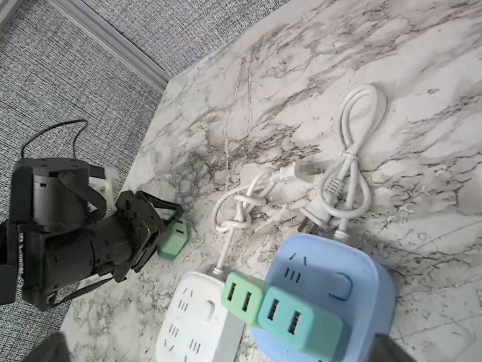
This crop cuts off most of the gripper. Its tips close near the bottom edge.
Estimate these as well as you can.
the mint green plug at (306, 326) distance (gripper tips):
4.6 inches
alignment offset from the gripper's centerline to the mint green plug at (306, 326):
1.9 inches right, 3.0 inches down
